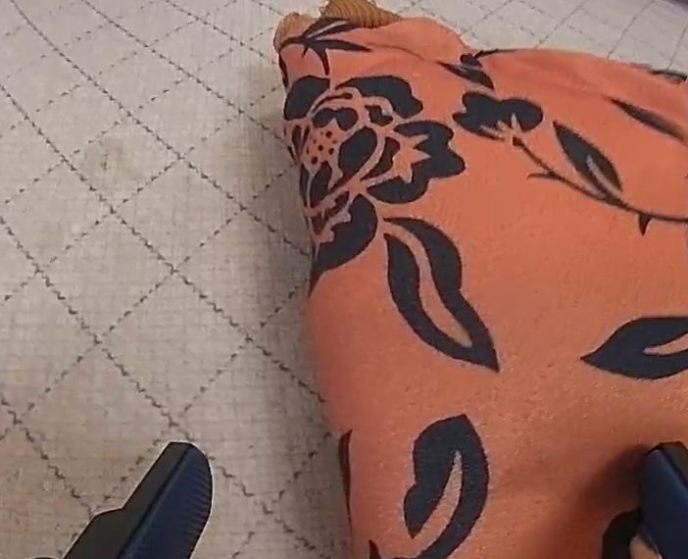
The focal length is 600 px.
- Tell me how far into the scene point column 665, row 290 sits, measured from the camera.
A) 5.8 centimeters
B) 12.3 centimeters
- B
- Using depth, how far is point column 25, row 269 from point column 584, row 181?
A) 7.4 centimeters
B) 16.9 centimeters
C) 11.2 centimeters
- B
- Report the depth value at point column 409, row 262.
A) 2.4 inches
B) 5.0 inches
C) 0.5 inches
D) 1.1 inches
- B
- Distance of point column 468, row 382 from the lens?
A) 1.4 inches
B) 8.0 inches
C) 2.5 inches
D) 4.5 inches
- D
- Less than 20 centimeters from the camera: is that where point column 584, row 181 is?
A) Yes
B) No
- A
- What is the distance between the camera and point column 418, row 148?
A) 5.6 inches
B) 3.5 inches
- A
